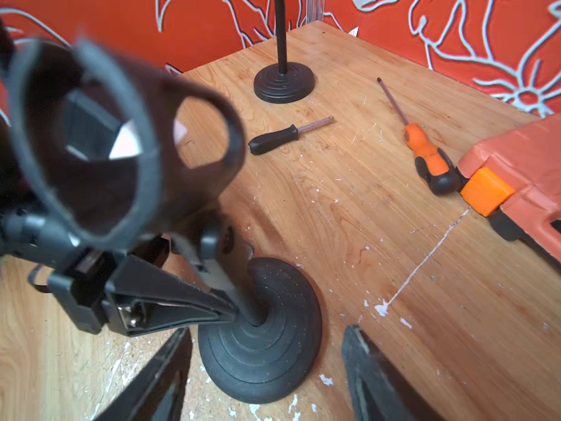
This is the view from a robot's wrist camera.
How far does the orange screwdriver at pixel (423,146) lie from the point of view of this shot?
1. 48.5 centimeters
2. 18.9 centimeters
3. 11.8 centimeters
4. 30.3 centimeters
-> 4
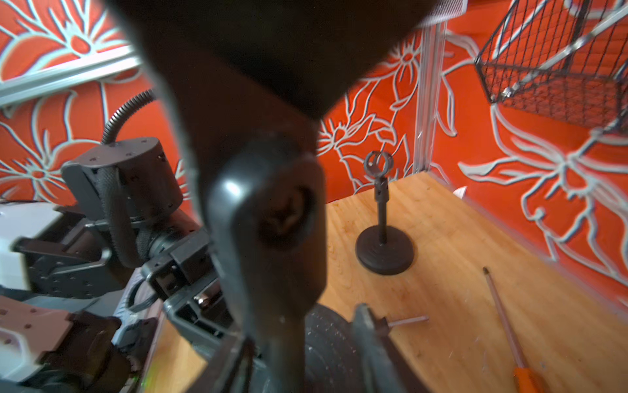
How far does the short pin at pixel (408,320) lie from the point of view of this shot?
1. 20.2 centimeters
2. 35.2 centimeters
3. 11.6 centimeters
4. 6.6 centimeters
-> 2
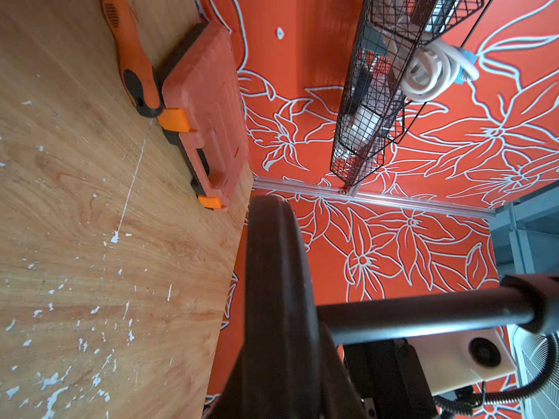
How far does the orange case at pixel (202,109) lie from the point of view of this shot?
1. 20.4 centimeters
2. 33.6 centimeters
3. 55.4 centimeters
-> 2
